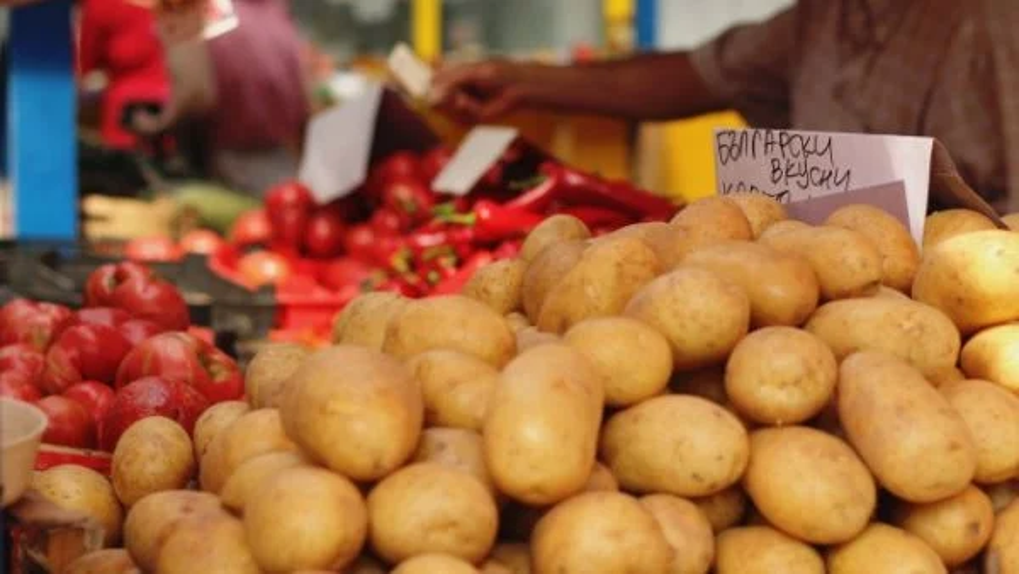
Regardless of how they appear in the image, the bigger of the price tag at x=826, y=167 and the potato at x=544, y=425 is the price tag.
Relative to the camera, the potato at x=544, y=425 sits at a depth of 1.13 m.
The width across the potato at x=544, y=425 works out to 0.07 m.
